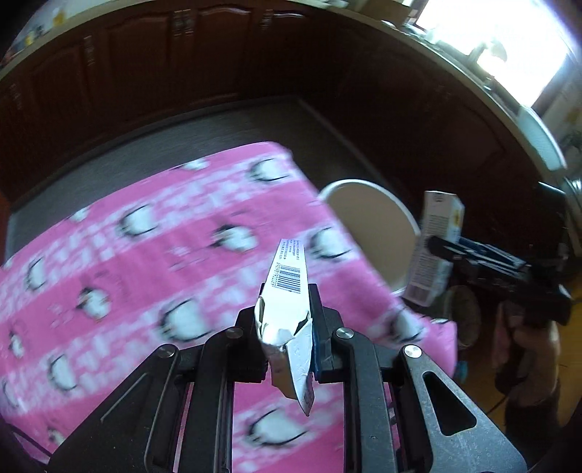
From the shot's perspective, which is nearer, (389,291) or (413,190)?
(389,291)

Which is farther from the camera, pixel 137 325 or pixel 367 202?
pixel 367 202

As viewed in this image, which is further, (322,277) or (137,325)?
(322,277)

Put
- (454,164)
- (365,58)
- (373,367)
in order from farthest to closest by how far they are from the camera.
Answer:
1. (365,58)
2. (454,164)
3. (373,367)

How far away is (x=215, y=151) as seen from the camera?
1.013 meters

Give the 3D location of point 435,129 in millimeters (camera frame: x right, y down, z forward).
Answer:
(651, -482, 753)

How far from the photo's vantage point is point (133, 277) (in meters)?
0.204

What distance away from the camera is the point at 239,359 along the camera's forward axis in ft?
0.220

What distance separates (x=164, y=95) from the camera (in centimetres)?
81.9

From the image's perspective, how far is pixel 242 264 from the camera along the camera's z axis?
24.5cm

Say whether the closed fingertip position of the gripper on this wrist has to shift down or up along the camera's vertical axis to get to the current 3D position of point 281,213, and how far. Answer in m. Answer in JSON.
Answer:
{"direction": "up", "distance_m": 0.067}

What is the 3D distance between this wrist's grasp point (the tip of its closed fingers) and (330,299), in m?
0.131

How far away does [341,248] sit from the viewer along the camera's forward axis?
0.281 m

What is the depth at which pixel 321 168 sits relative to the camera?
1.120 meters

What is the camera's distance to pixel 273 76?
3.605 feet

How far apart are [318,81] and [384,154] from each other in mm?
620

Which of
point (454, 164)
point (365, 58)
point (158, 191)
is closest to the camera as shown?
point (158, 191)

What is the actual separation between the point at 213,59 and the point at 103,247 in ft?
3.551

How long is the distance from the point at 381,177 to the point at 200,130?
1.030 m

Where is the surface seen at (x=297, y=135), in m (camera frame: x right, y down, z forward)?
(0.050, -0.597, 1.206)

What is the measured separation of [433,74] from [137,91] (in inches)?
52.15

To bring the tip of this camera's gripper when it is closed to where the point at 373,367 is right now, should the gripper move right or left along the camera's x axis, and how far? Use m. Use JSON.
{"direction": "right", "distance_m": 0.028}

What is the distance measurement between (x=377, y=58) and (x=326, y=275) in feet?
3.687

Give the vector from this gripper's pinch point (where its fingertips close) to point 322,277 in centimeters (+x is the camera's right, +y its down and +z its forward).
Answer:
(4.0, 1.0, 12.7)

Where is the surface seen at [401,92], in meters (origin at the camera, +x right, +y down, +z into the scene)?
(0.527, -0.683, 0.788)

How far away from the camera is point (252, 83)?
3.525 ft
